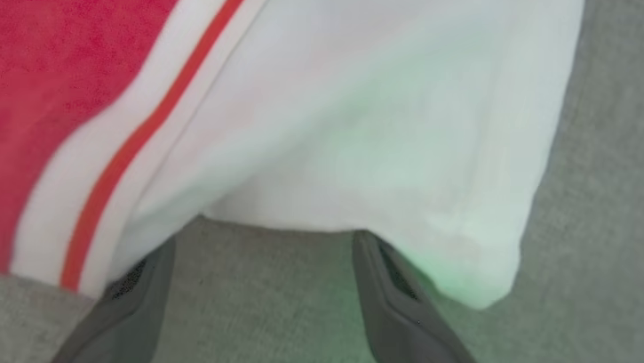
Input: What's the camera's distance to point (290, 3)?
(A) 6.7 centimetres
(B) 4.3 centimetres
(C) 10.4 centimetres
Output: C
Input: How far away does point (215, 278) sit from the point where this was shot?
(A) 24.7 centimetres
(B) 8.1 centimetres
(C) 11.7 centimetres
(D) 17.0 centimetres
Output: C
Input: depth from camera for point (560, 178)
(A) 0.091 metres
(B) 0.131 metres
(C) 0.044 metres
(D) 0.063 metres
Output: B
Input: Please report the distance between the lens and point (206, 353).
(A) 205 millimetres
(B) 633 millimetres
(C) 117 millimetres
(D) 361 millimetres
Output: C
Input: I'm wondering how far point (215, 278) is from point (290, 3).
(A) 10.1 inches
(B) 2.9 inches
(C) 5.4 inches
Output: B
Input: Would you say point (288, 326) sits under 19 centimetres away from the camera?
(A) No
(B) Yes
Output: B
